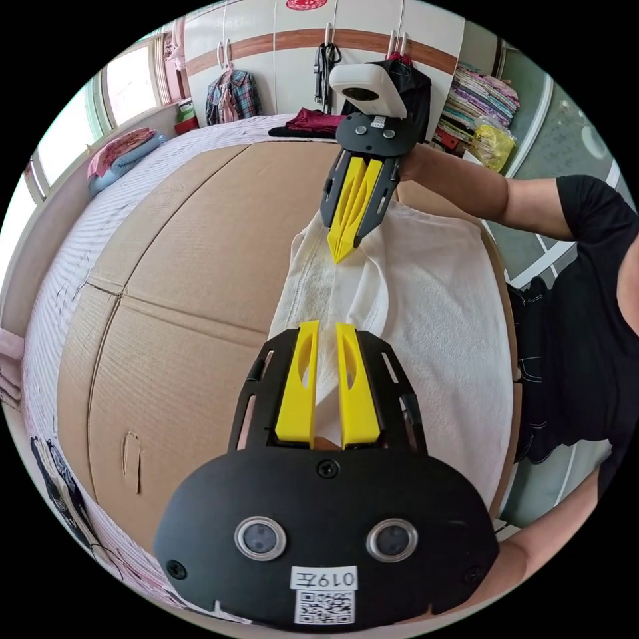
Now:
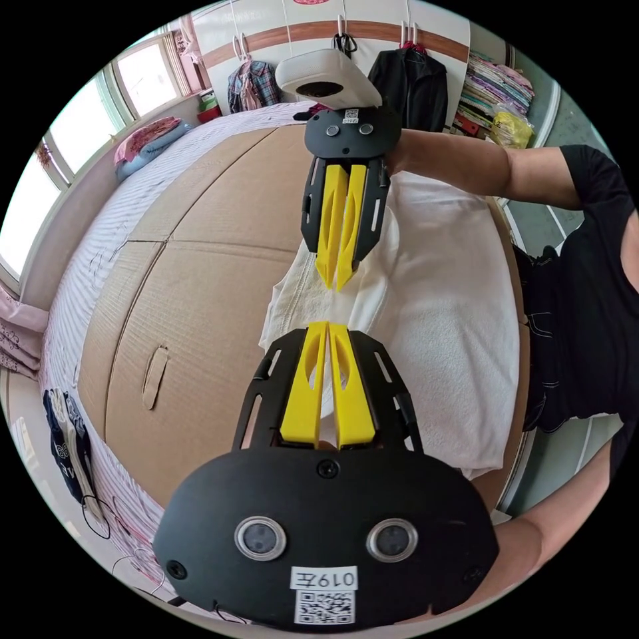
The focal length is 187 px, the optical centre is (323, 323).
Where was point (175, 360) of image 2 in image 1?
[148, 451]
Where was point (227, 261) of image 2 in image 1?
[185, 338]
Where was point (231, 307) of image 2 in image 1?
[197, 404]
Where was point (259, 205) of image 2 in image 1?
[220, 255]
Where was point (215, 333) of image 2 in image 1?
[185, 432]
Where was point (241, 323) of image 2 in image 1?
[212, 424]
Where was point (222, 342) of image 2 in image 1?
[195, 443]
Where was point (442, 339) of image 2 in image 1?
[438, 431]
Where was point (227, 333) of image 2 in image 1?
[198, 434]
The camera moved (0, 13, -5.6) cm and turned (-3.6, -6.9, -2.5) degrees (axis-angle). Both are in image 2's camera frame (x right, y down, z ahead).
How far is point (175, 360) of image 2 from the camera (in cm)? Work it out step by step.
In image 1: (148, 451)
Lens distortion: too large to triangulate
Depth ≈ 29.7 cm
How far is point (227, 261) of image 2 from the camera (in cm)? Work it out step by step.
In image 1: (185, 338)
Lens distortion: too large to triangulate
Depth ≈ 35.4 cm
